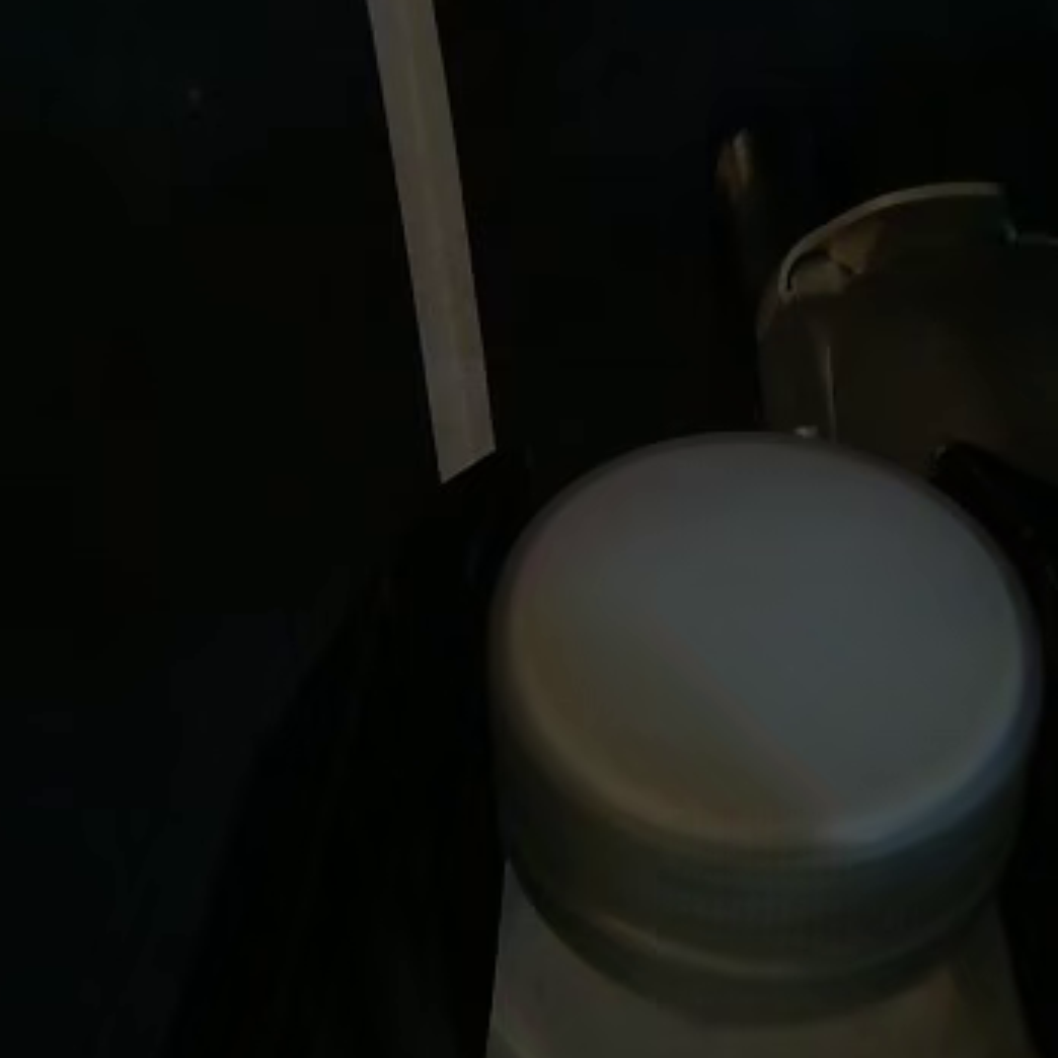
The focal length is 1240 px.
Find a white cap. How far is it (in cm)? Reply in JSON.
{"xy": [767, 682], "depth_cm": 7.3}
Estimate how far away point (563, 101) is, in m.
0.571
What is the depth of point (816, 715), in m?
0.072
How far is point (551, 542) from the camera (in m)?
0.083
